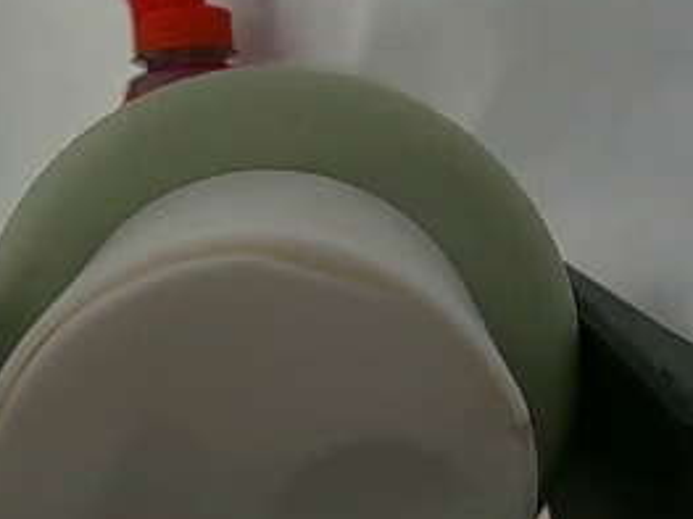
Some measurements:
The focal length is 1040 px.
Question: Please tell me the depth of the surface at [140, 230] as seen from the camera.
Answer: 9.4 cm

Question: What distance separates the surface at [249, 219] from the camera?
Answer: 8.3 cm

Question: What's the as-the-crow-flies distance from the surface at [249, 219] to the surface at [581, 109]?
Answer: 20.6 cm

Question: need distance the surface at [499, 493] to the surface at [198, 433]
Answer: 2.3 cm

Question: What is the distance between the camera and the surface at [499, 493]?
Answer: 8.1 cm

